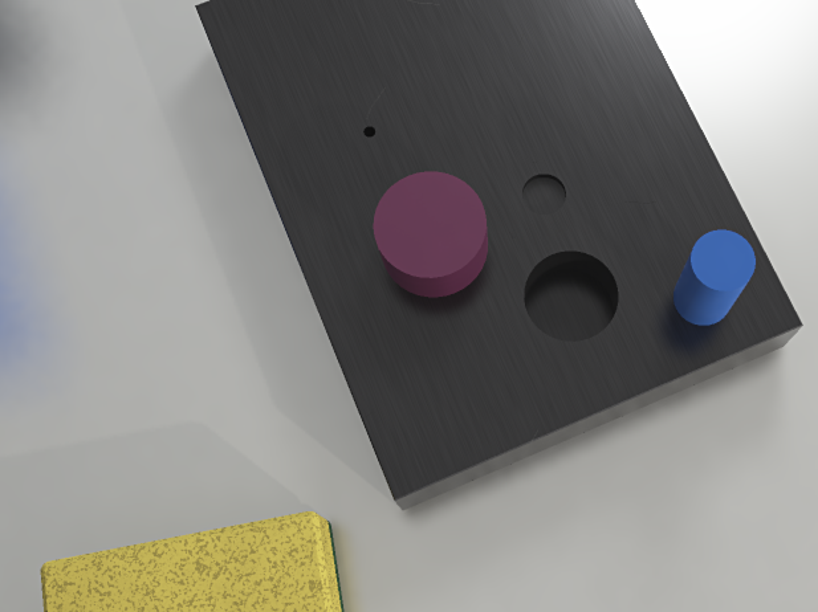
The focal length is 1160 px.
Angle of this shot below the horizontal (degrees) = 73
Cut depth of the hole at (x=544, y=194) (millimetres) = 3
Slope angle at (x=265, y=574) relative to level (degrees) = 0
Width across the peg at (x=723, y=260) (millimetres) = 21
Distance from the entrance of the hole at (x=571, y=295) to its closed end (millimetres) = 22
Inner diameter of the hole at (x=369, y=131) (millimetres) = 5
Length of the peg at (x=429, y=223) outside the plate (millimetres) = 23
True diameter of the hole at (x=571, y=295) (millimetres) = 34
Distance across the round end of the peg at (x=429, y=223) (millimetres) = 39
